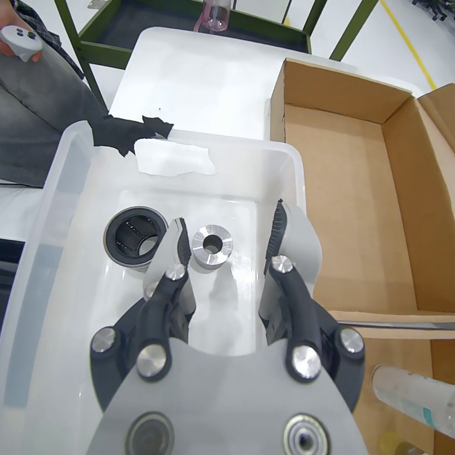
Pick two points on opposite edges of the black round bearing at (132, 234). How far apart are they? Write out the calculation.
Actual size ~ 5.1 cm
Endpoints: (118, 263), (147, 207)
Size in pixels = sqrt((147 - 118)**2 + (263 - 207)**2) = 63 px
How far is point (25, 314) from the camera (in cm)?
12.4
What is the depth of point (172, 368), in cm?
5.6
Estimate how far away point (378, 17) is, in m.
1.896
